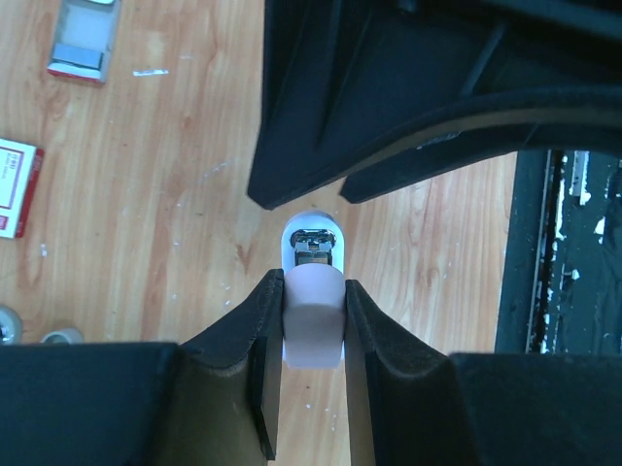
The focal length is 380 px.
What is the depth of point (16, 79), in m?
0.284
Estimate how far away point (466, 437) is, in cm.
3.1
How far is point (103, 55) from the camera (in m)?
0.281
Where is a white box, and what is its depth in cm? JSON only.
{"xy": [20, 159], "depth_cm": 27.0}
